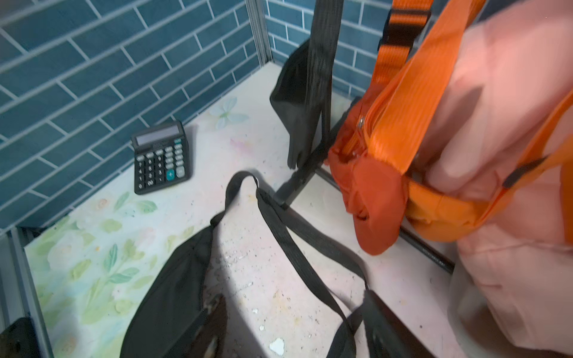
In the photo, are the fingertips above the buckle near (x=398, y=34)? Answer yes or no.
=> No.
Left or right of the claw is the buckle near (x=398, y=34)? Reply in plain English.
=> For alignment with the buckle near (x=398, y=34), the direction of travel is right.
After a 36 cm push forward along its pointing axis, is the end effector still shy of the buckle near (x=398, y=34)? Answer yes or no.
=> no
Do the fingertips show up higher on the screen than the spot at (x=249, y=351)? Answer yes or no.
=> Yes.
